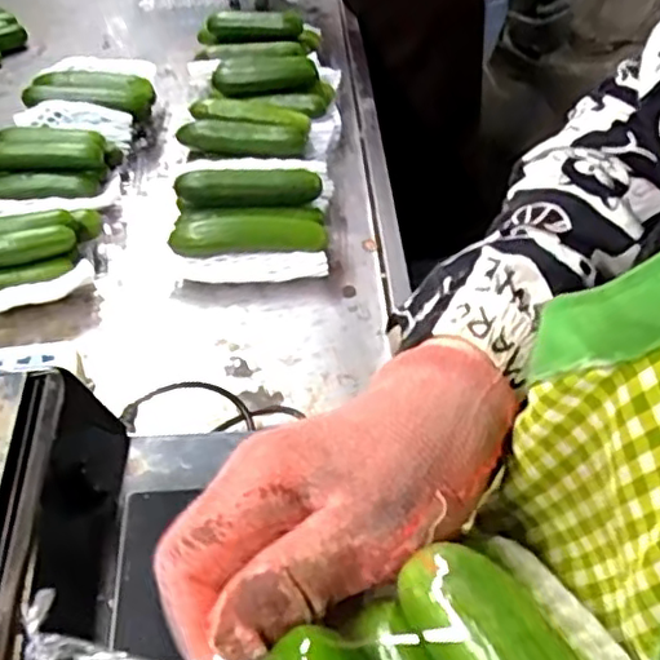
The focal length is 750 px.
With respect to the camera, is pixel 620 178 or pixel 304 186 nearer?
pixel 620 178

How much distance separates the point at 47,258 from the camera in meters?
0.642

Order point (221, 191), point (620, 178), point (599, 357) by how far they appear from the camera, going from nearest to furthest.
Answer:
point (599, 357) < point (620, 178) < point (221, 191)

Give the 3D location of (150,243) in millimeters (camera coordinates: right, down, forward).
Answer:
(-180, -87, 739)

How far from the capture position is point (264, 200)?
69.2 centimetres

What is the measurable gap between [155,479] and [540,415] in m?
0.252

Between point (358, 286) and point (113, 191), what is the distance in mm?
278

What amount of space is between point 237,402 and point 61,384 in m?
0.197

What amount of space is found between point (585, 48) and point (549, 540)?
1.167 metres

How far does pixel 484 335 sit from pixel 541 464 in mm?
48

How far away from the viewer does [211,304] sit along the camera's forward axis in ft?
2.227

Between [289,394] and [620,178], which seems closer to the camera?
[620,178]

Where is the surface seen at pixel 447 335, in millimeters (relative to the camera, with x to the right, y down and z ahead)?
(42, 2, 274)

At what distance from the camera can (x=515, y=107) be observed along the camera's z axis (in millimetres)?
1407

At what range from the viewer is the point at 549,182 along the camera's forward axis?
335 millimetres

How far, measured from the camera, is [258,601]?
0.221 meters

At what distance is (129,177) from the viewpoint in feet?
2.543

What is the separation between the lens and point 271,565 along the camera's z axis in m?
0.226

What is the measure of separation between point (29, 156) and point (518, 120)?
967 mm

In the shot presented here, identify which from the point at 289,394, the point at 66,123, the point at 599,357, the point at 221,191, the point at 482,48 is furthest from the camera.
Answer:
the point at 482,48

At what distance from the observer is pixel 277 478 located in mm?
232

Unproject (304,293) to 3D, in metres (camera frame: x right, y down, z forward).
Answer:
(-0.024, -0.033, 0.682)

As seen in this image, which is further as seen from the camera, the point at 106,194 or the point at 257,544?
the point at 106,194
